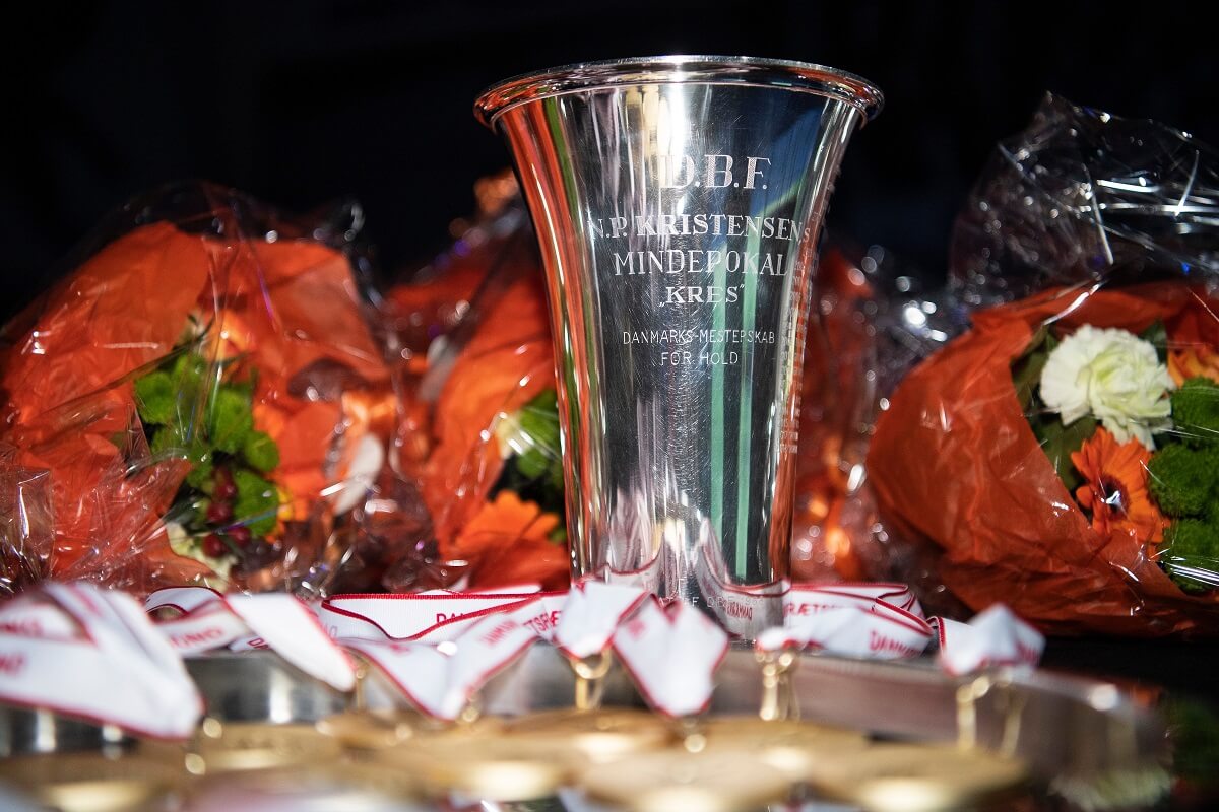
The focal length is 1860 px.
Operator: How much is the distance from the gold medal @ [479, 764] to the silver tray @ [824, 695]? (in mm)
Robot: 139 millimetres.
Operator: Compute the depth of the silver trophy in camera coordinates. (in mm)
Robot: 754 millimetres.
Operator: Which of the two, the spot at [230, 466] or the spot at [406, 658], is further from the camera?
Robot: The spot at [230, 466].
